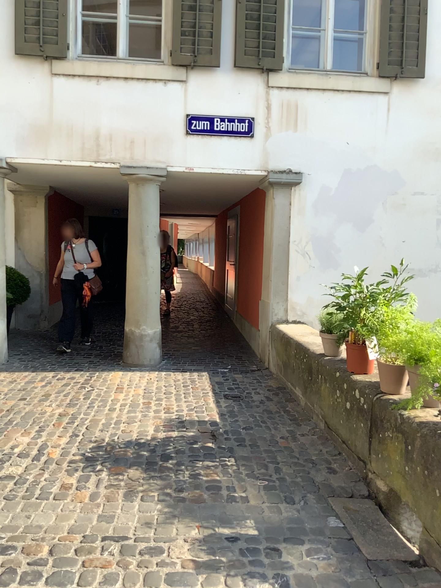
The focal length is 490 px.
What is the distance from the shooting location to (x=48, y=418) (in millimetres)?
3865

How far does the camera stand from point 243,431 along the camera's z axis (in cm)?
380

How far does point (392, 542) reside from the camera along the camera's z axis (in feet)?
8.22

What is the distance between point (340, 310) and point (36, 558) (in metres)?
2.36

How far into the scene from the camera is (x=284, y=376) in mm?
4996

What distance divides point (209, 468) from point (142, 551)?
3.07 ft

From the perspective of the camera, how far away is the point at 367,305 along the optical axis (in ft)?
11.1

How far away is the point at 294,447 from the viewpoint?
353 cm

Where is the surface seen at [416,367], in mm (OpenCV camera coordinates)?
(1091, 423, 2746)

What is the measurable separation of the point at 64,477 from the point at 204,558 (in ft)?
3.59

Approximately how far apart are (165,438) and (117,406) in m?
0.82

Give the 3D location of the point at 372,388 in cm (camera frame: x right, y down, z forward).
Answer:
(93, 59, 300)

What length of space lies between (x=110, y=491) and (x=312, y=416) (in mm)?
1921

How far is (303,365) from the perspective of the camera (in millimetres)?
4344

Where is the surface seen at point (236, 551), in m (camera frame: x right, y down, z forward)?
(0.07, 1.23, 2.32)

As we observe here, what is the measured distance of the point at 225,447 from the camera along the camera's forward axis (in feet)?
11.4

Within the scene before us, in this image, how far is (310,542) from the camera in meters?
2.43
